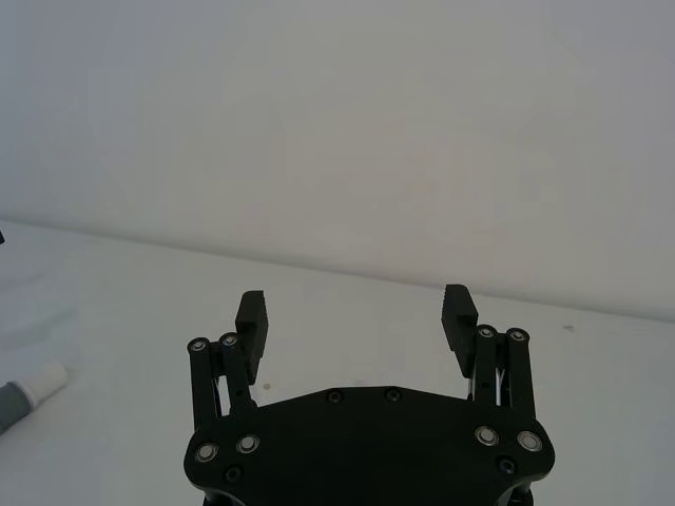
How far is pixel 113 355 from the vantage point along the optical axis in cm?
35.3

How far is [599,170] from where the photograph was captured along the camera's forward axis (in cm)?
36.3

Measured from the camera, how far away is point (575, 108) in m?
0.344

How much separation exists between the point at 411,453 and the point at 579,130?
34.8cm

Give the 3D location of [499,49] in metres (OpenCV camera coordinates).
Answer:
(0.131, -0.167, 0.336)

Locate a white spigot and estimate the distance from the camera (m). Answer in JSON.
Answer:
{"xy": [29, 390], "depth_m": 0.312}

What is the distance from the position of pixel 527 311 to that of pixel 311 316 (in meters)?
0.213

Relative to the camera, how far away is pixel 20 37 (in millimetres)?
440

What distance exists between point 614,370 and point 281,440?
0.339 metres

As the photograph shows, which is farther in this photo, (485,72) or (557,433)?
(485,72)

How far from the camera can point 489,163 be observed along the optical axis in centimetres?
38.2

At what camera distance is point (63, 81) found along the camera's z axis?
456 millimetres

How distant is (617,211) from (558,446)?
0.737ft

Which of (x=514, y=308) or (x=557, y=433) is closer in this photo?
(x=557, y=433)

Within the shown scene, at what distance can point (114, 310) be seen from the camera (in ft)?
1.343

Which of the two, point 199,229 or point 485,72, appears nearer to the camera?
point 485,72

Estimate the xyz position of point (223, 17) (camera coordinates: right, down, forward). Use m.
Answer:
(-0.106, -0.215, 0.375)

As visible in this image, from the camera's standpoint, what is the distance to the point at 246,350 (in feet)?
0.492
